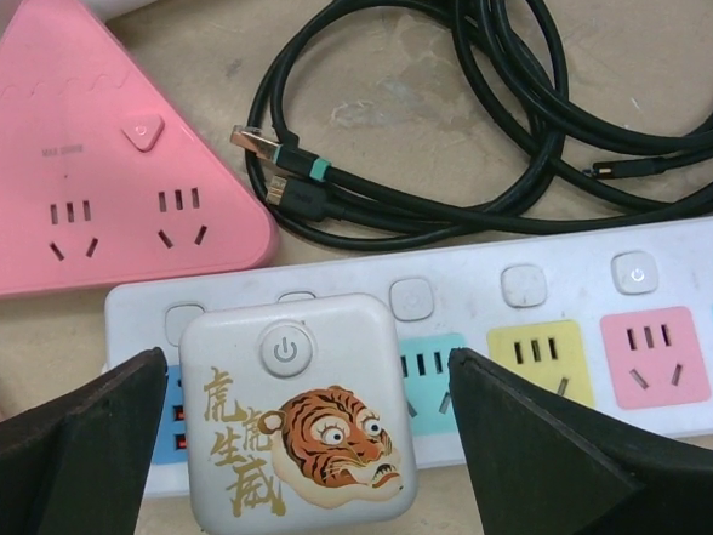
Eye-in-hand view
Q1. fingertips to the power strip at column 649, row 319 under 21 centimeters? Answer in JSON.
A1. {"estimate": true}

